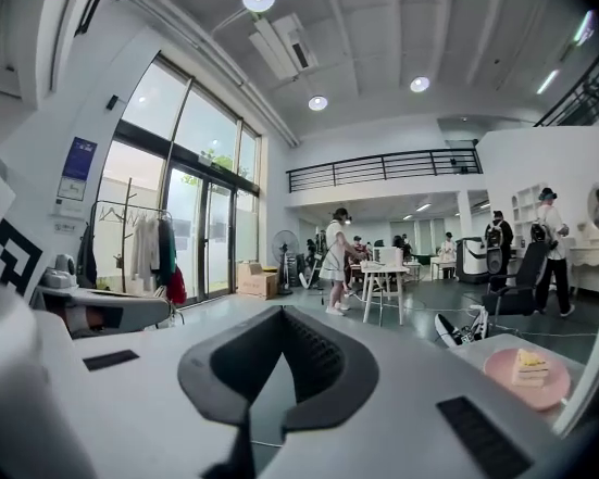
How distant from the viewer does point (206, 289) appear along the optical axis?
2.72 metres

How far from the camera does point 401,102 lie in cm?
346.8

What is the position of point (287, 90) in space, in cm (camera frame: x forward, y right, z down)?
(338.1, -24.9, -398.0)

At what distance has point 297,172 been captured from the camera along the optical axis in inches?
187.73

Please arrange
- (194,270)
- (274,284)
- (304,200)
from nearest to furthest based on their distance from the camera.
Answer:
1. (194,270)
2. (274,284)
3. (304,200)

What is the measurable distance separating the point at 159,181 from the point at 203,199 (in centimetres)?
87.7

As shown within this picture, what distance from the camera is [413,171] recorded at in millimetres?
3684

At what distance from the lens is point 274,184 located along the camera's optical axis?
164.86 inches

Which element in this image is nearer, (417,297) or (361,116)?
(417,297)

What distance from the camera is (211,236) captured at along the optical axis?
2873 mm

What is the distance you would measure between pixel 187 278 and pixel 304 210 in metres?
3.73

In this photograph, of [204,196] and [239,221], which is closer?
[204,196]

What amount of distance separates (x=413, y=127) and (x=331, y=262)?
15.235 ft

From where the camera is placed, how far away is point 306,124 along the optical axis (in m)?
4.60

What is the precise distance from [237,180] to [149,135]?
1.96 meters

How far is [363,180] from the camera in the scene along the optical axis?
4135mm

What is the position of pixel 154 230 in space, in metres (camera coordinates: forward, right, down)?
(1.482, -1.654, -0.068)
